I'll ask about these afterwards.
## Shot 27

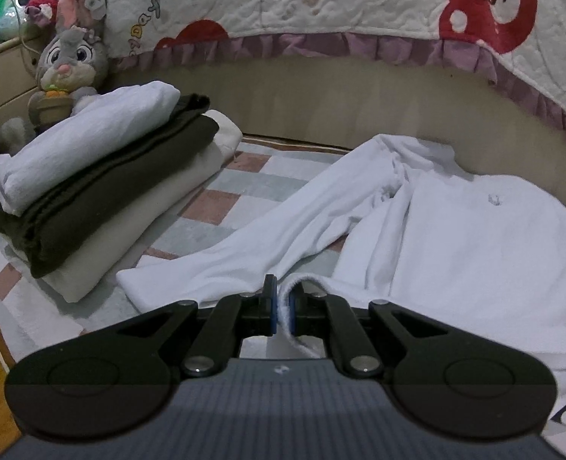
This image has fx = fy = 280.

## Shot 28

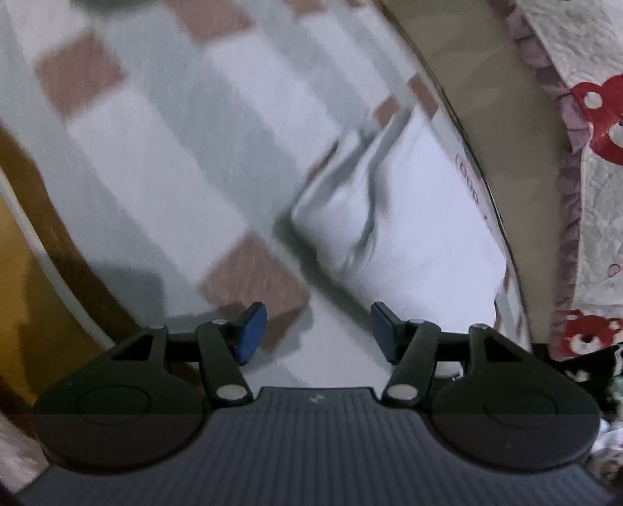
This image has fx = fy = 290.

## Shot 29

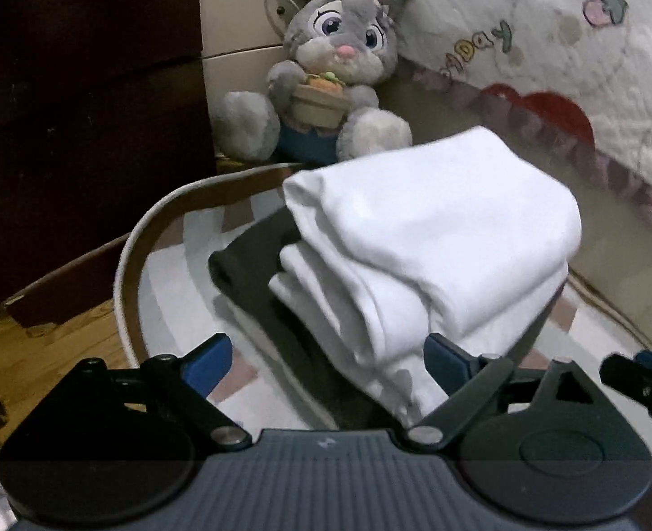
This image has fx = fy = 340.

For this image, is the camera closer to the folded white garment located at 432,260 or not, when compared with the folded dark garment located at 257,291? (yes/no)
Yes.
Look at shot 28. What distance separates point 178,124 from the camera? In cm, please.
Estimated at 16.0 cm.
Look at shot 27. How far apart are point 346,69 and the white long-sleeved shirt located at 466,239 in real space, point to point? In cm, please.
My estimate is 32.1 cm.
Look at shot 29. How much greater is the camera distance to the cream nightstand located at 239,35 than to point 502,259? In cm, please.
My estimate is 30.2 cm.
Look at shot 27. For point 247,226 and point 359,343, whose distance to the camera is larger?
point 247,226
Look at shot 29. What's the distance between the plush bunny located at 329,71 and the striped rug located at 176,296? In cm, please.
About 39.8 cm, straight-line.
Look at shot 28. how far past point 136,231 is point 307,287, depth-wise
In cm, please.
That's about 6.6 cm.
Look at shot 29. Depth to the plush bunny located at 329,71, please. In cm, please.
Its depth is about 46.9 cm.
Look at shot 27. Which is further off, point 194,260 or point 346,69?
Point 346,69 is more distant.
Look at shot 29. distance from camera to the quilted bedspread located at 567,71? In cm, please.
Roughly 32.2 cm from the viewpoint.
